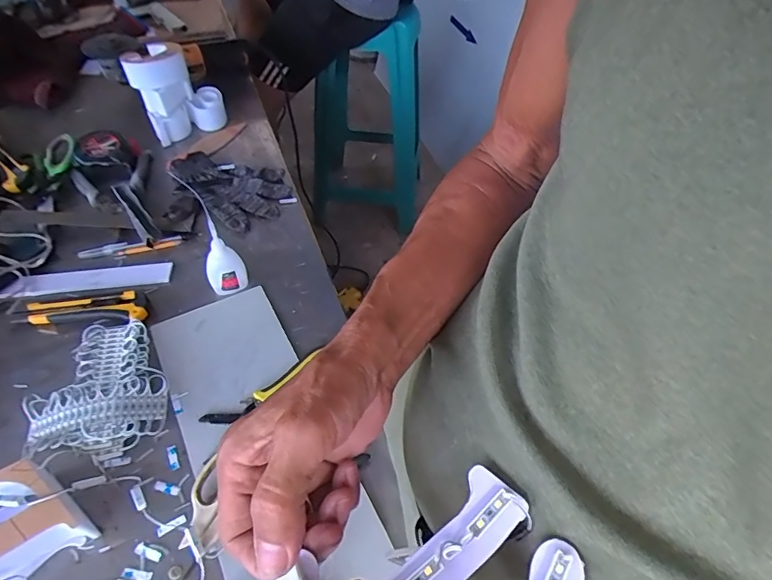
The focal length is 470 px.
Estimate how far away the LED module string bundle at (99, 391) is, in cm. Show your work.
Edge pixels: (22, 401), (168, 401)
Physical size ≈ 15.4 cm
Size in the image = 168 − 22 = 146 px
Distance from the camera = focal length × physical size ÷ size in the image = 470 × 15.4 ÷ 146 = 49.6 cm
